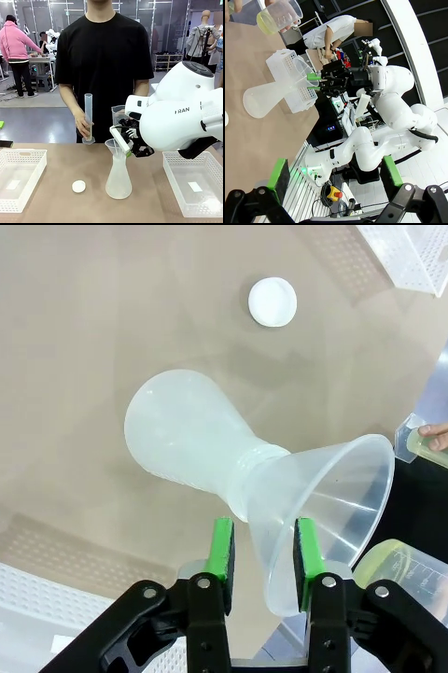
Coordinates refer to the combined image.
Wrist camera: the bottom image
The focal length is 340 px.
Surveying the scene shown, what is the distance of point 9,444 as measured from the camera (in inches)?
10.41

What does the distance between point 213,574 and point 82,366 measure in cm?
23.6

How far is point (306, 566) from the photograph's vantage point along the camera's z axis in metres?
0.115

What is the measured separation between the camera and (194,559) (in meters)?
0.392

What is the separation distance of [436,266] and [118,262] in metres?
0.426

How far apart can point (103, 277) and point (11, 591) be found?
29.3 centimetres

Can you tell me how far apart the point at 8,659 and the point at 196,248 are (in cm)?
51.9

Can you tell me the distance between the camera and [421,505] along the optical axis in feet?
1.606

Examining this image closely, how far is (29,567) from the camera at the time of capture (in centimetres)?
30.0

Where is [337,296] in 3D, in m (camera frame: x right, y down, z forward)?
(0.137, -0.191, 0.375)

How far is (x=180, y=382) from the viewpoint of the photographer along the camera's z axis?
0.316 metres

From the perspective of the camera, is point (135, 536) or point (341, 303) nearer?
point (135, 536)

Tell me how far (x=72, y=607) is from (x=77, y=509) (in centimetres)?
9.9

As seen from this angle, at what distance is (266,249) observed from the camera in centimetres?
31.8

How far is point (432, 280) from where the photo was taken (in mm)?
367

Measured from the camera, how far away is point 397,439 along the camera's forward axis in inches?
19.33

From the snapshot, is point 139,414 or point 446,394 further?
point 446,394

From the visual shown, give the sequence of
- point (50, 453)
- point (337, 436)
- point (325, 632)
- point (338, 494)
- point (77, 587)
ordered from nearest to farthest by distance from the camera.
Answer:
point (325, 632) < point (338, 494) < point (50, 453) < point (77, 587) < point (337, 436)

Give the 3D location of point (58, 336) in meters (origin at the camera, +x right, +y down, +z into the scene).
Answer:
(-0.145, -0.097, 0.260)

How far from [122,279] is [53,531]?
0.247 m

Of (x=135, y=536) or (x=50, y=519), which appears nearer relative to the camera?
(x=50, y=519)

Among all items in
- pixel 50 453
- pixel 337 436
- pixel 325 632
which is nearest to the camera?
pixel 325 632

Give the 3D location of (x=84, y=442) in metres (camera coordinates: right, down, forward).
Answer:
(-0.130, -0.006, 0.298)
